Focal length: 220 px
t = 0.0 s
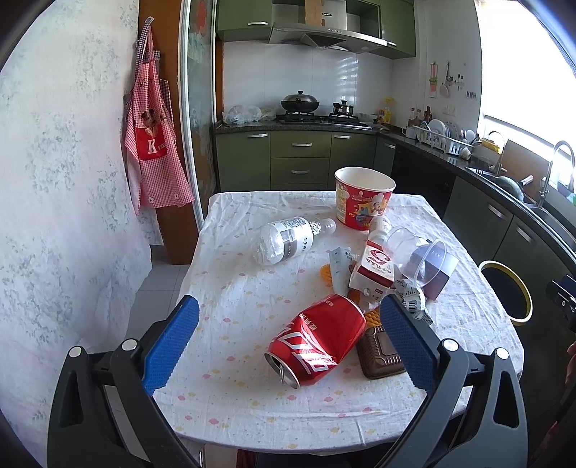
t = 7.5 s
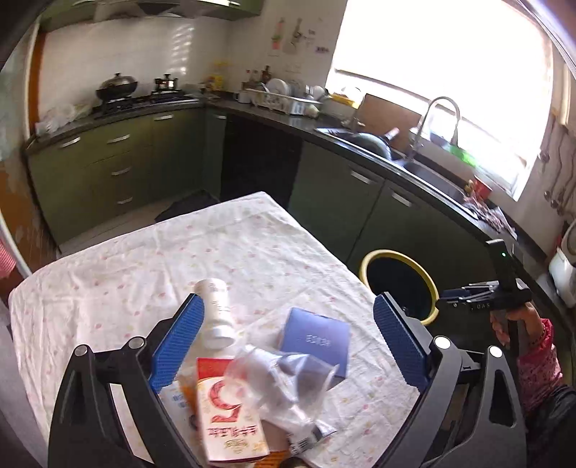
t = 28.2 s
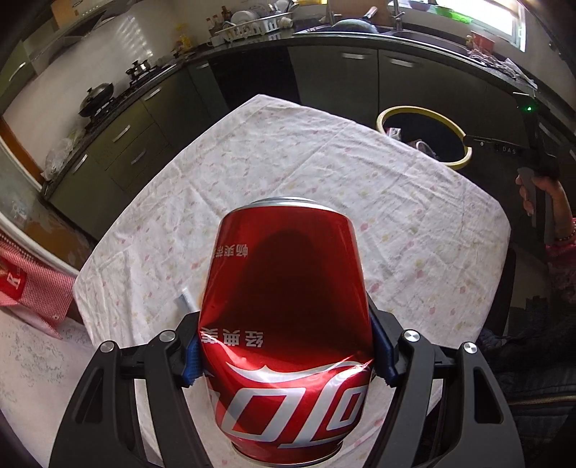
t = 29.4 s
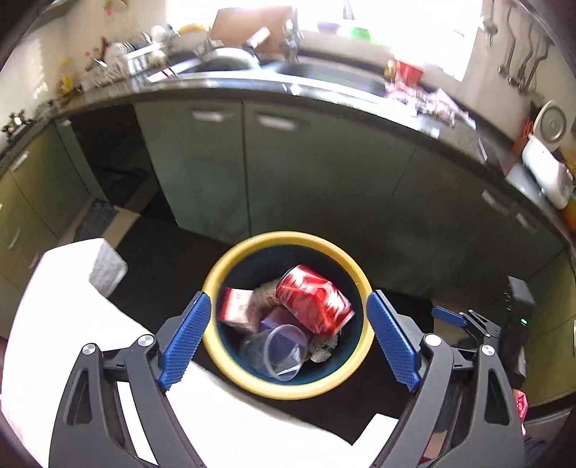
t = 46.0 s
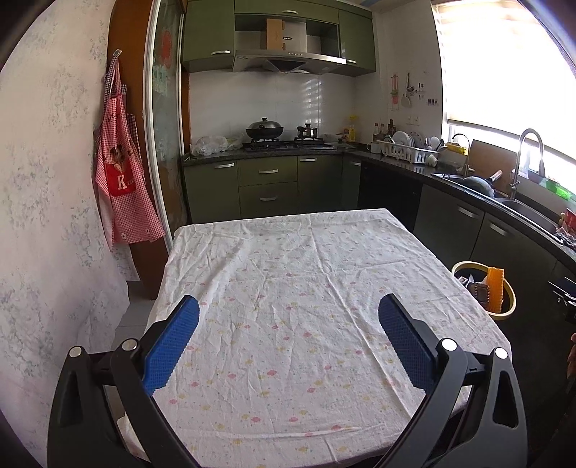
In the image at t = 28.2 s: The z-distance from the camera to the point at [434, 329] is 176mm.
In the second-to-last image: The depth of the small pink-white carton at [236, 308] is 290mm.
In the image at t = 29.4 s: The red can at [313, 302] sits 284mm from the camera.
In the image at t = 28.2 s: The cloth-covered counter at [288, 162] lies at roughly 335mm from the camera.
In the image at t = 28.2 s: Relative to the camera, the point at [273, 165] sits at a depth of 340mm.
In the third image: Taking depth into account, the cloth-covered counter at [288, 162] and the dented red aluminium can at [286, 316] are 297mm apart.
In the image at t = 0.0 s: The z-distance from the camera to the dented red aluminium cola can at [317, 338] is 216mm.
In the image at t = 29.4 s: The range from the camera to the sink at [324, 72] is 628mm.
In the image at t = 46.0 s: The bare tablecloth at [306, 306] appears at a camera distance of 344mm.
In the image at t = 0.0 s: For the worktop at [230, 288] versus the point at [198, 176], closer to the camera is the worktop at [230, 288].
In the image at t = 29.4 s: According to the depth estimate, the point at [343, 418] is 636mm from the camera.
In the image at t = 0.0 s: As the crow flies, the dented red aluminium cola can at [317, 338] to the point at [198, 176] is 1156mm.
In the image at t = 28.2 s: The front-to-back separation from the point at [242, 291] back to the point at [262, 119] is 333mm.
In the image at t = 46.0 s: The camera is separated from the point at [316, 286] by 387mm.
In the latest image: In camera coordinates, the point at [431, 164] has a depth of 1257mm.
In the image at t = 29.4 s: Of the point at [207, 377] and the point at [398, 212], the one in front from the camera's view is the point at [207, 377].
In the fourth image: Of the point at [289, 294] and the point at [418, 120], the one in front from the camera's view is the point at [289, 294].
